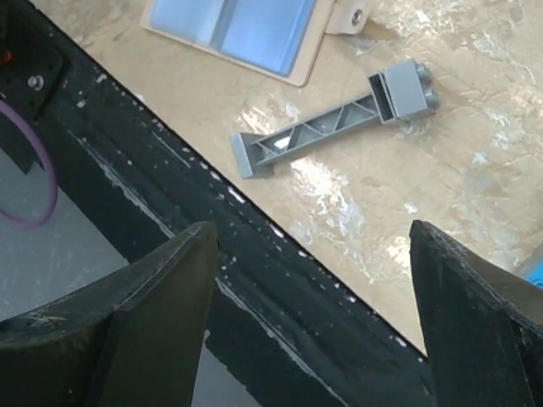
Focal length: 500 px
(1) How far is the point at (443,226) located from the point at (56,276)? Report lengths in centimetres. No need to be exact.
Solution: It's about 34 centimetres.
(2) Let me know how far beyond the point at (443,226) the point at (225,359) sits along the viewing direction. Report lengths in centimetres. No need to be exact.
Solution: The point at (225,359) is 8 centimetres farther back.
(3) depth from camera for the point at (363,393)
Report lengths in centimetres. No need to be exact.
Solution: Somewhere near 34 centimetres.
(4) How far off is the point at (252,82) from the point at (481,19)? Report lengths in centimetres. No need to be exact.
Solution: Around 17 centimetres.
